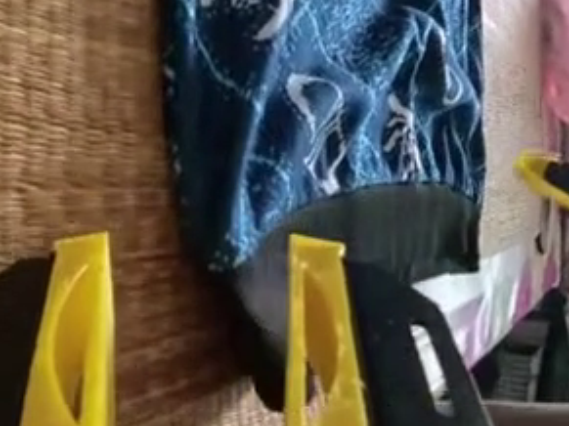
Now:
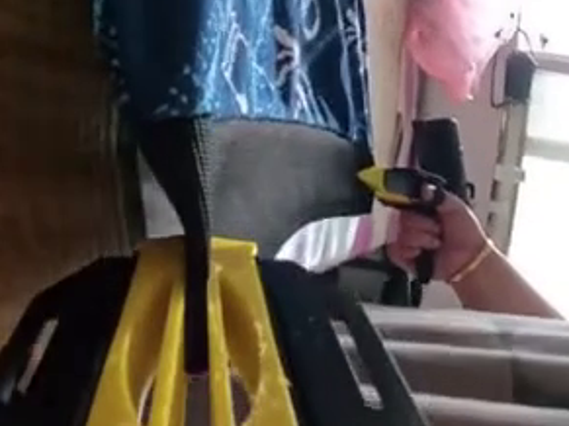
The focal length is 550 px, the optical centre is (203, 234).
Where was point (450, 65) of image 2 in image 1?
out of view
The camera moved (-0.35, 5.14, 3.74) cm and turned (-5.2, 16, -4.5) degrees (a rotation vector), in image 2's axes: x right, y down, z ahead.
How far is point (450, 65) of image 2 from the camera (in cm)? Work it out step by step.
Same point in image 1: out of view, so can't triangulate
Depth ≈ 110.8 cm
